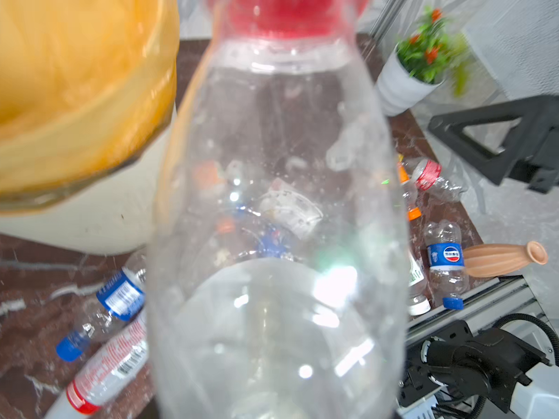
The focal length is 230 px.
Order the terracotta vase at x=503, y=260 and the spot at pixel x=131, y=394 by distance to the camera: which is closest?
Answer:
The spot at pixel x=131, y=394 is closer.
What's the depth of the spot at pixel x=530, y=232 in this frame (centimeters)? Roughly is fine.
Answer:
I'd estimate 54 centimeters.
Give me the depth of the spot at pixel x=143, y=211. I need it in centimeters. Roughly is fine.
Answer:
28 centimeters from the camera.
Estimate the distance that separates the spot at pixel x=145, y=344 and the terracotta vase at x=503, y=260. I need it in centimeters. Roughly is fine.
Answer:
About 62 centimeters, straight-line.
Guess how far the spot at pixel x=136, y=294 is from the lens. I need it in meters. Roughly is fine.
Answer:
Its depth is about 0.31 meters.
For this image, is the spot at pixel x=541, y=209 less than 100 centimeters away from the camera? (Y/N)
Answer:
Y.
